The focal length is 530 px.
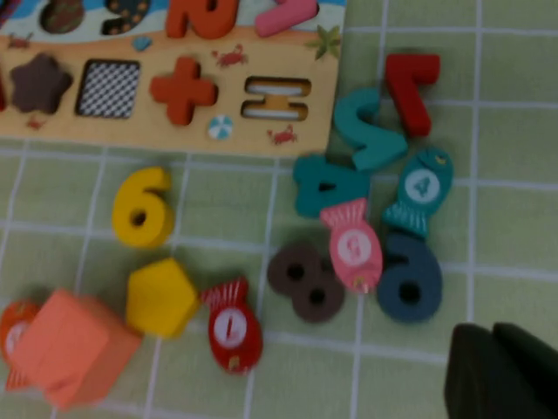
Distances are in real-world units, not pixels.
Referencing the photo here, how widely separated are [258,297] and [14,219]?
0.147m

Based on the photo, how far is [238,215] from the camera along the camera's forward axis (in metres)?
0.285

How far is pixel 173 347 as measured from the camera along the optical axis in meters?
0.271

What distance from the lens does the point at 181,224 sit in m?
0.289

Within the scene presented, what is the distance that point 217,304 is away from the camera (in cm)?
26.2

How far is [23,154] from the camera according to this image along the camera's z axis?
0.308 metres

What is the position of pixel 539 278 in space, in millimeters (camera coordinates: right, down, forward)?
(127, 30, 252)

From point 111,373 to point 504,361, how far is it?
0.210 metres

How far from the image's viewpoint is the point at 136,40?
316 mm

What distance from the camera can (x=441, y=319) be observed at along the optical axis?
0.835ft

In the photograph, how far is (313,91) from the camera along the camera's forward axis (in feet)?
0.965

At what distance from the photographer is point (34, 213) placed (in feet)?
0.982

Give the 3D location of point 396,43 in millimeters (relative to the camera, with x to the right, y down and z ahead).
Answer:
(70, -97, 299)

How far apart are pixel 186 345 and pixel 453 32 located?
0.224 m

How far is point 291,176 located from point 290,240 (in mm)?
35

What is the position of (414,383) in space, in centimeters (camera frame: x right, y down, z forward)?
(6.7, 7.9, 24.9)

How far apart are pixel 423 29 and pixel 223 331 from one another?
0.655ft

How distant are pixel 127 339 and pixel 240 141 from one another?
0.392 ft
